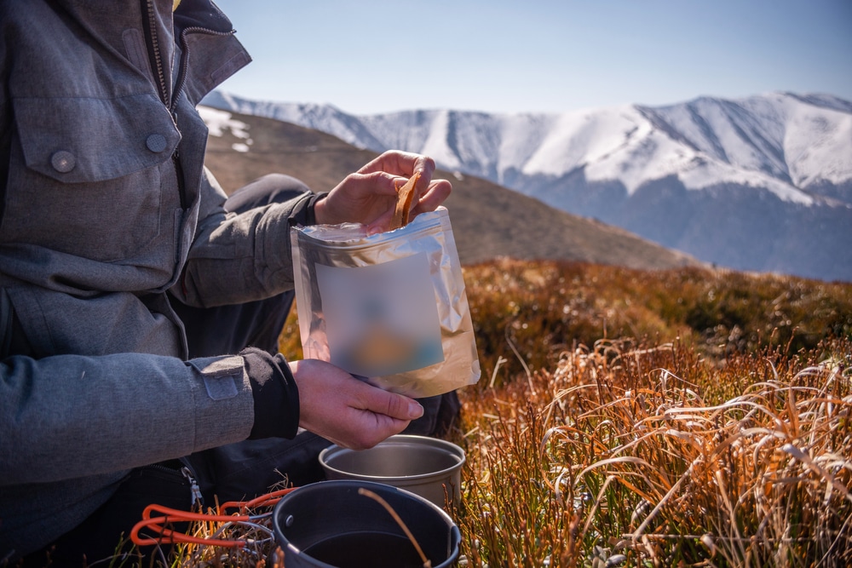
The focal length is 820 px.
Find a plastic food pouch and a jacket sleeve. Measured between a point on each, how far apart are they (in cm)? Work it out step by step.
Plastic food pouch: pixel (386, 304), depth ~ 74.5 cm
Jacket sleeve: pixel (240, 250), depth ~ 102.1 cm
Gap in the image plane ~ 20.4 cm
Depth gap = 102.1 - 74.5 = 27.6 cm
Total distance = sqrt(gap in the image plane**2 + depth gap**2) = sqrt(20.4**2 + 27.6**2) = 34.3 cm
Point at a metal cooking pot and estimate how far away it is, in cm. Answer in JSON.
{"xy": [401, 465], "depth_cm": 101.3}
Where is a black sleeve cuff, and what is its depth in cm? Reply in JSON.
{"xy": [272, 395], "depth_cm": 73.0}
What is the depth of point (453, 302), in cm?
77.1
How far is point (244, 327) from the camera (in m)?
1.124
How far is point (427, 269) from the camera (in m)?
0.747
